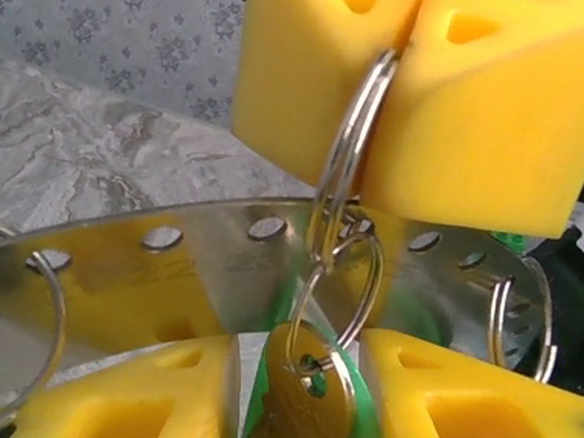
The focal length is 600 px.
Depth reading at the green-headed key seen at <299, 397>? -> 3.1 inches
